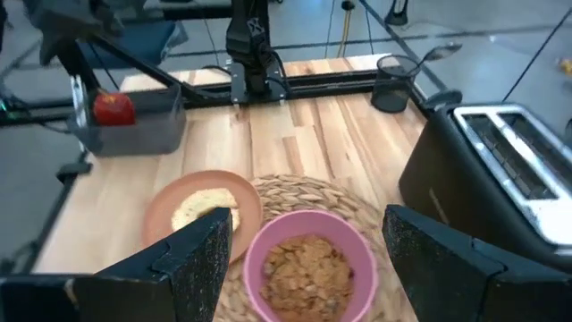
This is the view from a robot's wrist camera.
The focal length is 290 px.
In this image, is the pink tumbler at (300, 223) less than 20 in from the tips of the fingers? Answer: Yes.
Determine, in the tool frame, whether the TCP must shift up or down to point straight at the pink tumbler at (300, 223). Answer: Down.
